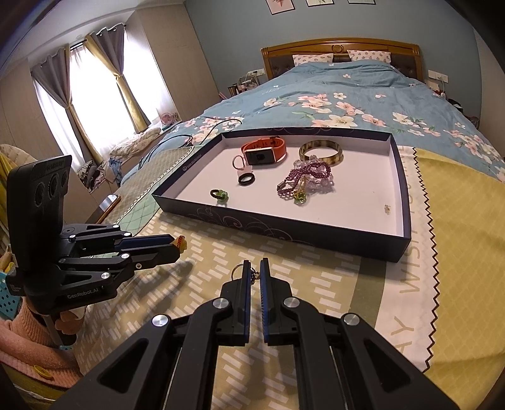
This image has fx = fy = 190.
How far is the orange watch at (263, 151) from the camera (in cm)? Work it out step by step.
Physical size ≈ 6.2 cm
Opposite edges: (243, 154), (286, 148)
Size in the image = √((286 - 243)² + (154 - 148)²) = 43 px
Distance = focal length · physical size / size in the image = 190 · 6.2 / 43 = 27.4 cm
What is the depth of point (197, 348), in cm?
5.4
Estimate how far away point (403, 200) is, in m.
0.135
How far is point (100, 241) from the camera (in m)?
0.146
